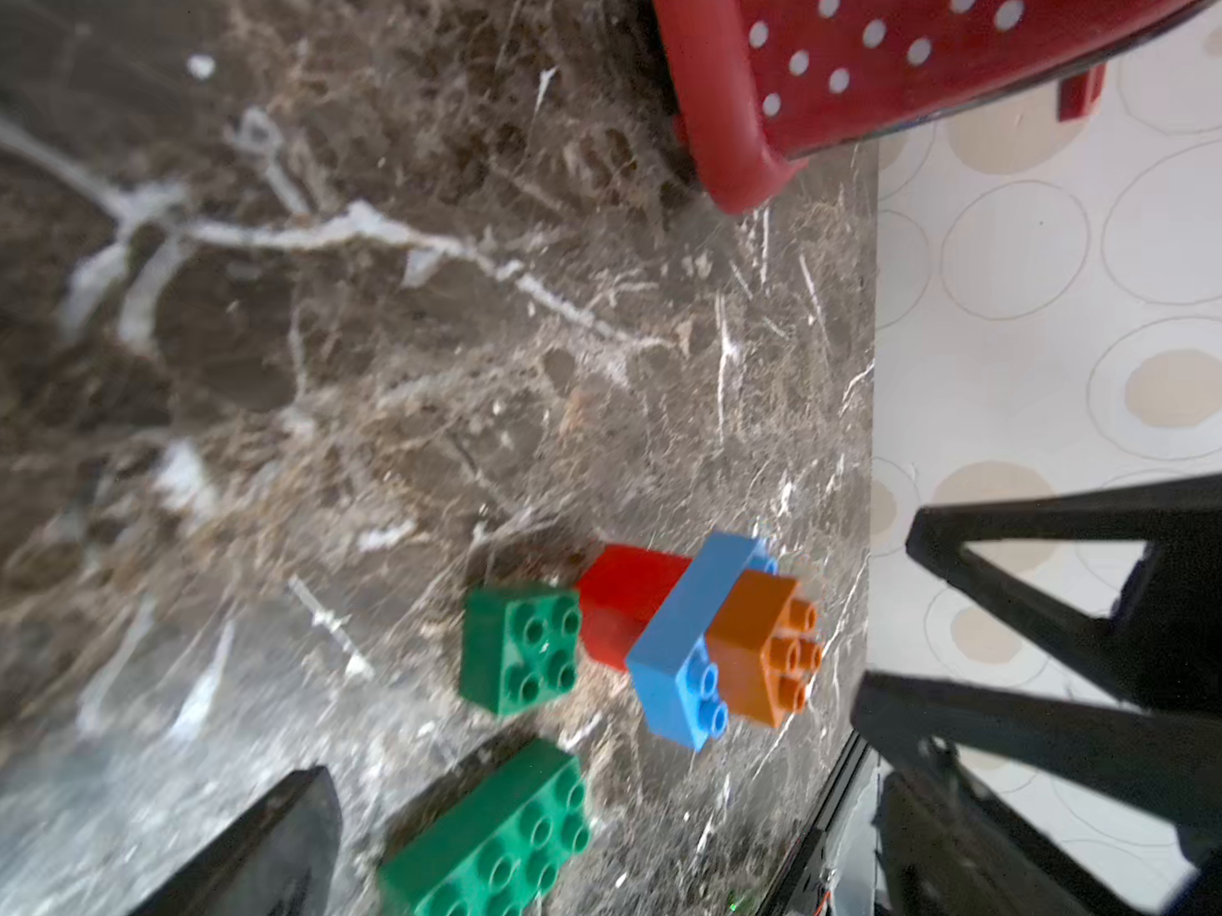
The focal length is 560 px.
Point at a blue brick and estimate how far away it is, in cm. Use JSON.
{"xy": [672, 671], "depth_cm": 16.4}
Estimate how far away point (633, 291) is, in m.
0.227
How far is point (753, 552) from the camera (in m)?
0.197
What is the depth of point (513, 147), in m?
0.174
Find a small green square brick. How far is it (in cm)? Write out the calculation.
Pixel: (522, 625)
Endpoints: (463, 647), (577, 654)
Apparent size = √((577 - 463)² + (654 - 647)²) = 114 px
Actual size ≈ 3.6 cm
Depth = focal length × actual size / apparent size = 560 × 3.6 / 114 = 17.7 cm
